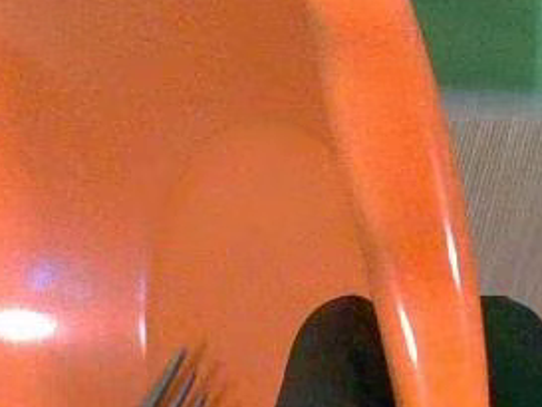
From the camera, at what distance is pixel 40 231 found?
21.8cm

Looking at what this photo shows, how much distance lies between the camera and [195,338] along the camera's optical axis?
18.6cm

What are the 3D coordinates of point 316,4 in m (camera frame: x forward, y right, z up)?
(0.075, 0.004, 0.018)

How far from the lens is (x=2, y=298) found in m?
0.22

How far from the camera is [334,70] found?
7.2 centimetres

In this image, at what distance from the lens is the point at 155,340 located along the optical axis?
0.20 metres

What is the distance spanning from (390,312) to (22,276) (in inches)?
6.83

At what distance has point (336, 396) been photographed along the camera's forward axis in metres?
0.07

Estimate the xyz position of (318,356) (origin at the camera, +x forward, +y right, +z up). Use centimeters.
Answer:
(7.4, 0.4, -1.4)

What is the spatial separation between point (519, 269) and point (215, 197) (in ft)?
0.30

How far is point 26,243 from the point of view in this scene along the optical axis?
220 millimetres

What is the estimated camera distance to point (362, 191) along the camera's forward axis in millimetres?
68

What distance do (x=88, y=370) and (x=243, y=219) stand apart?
70mm

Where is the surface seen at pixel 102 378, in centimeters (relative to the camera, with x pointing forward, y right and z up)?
(20.8, -4.3, -4.5)

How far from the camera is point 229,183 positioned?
0.17 meters
